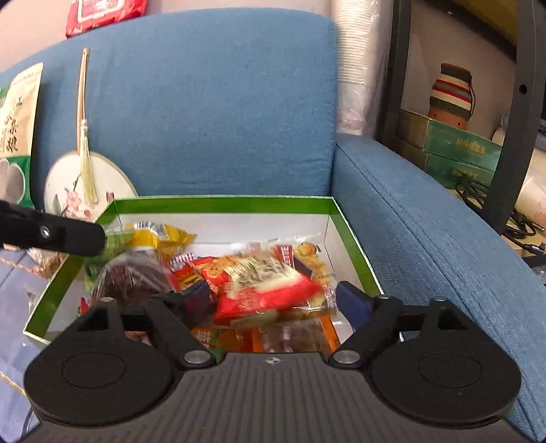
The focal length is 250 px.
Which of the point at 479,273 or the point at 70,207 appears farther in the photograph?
the point at 70,207

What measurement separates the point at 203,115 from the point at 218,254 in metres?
0.173

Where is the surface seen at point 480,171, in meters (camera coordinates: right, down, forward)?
(0.334, -0.086, 0.306)

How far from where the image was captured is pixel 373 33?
0.908 ft

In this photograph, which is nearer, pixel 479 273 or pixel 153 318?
pixel 153 318

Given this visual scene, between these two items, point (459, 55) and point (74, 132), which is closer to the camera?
point (74, 132)

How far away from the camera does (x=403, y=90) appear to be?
0.356 meters

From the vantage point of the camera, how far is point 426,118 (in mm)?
295

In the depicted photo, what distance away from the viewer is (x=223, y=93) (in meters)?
0.278

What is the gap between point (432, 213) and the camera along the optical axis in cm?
16.8

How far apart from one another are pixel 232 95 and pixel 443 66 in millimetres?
346

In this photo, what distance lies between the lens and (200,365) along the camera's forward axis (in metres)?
0.053

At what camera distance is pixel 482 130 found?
1.342ft

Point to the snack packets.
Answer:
[266,286]

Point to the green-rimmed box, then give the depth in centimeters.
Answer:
(222,204), 29.3 centimeters

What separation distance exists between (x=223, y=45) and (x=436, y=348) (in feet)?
1.180

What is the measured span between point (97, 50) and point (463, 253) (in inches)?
19.42

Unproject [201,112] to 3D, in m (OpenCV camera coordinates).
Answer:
(-0.091, -0.137, 0.281)

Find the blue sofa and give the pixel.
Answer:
[205, 102]

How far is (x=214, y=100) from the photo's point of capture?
0.916 ft
